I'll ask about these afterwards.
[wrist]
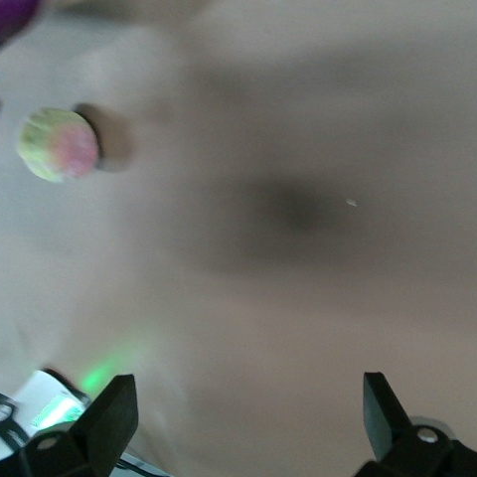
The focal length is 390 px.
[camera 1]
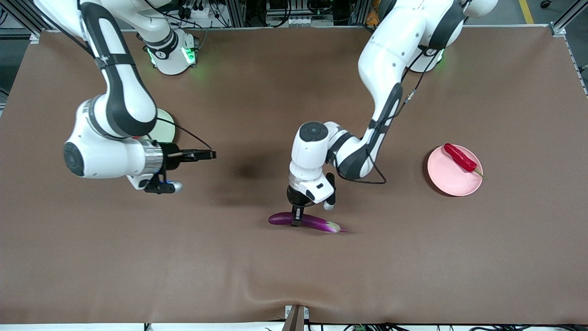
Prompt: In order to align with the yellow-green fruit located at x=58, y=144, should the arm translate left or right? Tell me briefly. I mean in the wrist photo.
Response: Left, as far as I can tell.

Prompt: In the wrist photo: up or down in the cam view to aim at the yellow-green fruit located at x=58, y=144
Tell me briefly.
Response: Move up in the image.

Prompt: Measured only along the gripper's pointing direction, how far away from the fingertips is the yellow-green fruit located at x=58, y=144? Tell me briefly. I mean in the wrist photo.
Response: About 242 mm.

